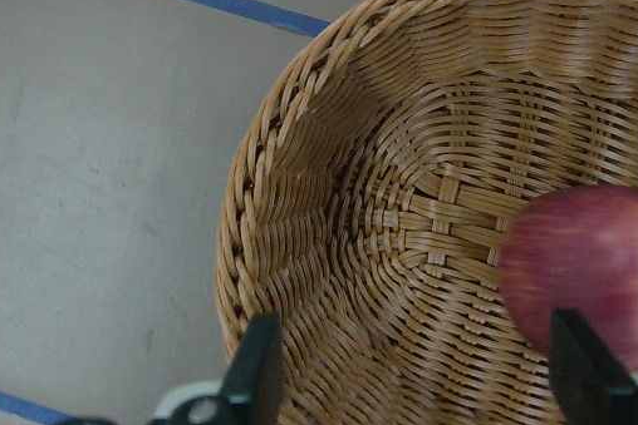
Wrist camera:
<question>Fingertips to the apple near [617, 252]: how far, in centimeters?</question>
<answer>approx 9.8 centimeters</answer>
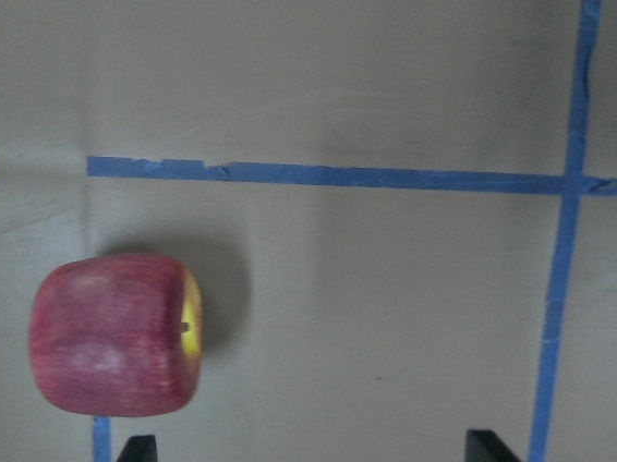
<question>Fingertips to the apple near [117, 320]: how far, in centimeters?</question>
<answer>approx 9.5 centimeters</answer>
